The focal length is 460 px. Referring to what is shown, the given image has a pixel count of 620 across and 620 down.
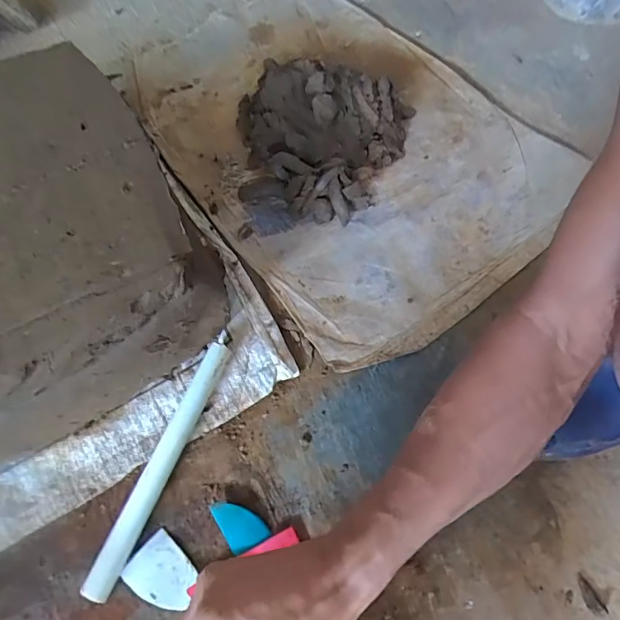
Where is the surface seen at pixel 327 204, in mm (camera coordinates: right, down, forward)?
(23, -139, 607)

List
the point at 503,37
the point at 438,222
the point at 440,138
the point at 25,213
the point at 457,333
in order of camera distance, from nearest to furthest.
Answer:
the point at 25,213
the point at 457,333
the point at 438,222
the point at 440,138
the point at 503,37

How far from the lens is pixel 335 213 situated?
2.011 ft

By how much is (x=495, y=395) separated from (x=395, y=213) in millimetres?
348

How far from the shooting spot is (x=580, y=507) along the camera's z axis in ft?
1.47

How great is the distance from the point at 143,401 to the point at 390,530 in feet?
1.10

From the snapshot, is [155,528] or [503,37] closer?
[155,528]

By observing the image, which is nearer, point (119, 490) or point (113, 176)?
point (113, 176)

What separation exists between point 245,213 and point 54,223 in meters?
0.27

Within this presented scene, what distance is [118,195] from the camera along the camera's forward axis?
418 millimetres

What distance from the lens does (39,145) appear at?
1.442ft

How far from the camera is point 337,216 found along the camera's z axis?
24.14 inches

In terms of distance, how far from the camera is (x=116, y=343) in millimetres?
403

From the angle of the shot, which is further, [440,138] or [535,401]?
[440,138]

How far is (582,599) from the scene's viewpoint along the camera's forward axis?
41.7cm

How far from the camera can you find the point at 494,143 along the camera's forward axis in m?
0.65

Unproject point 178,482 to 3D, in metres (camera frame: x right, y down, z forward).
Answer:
(-0.138, 0.181, 0.483)

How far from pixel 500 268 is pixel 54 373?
49.5 cm

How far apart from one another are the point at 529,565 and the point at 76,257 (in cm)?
49.5

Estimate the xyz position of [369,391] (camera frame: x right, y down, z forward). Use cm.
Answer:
(6.7, 9.1, 51.7)

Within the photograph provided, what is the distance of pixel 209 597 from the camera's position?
272 millimetres

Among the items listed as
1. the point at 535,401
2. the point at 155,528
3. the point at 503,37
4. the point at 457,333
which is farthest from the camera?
the point at 503,37

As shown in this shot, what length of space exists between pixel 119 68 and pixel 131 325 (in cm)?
68.5
